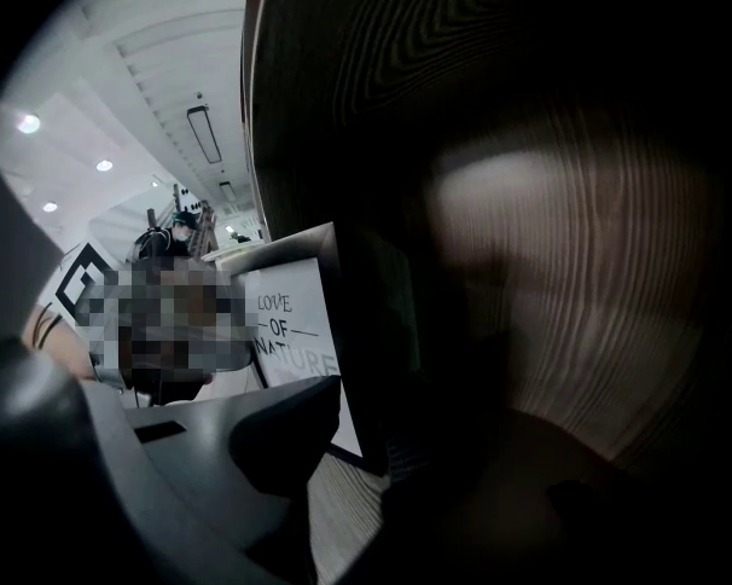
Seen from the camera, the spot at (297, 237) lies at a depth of 10.1 centimeters.
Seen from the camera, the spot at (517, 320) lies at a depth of 11.3 centimeters.
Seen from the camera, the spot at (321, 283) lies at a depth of 9.8 centimeters.
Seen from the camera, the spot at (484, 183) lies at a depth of 10.3 centimeters.
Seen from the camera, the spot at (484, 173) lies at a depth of 10.0 centimeters.
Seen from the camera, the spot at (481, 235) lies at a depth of 11.9 centimeters.
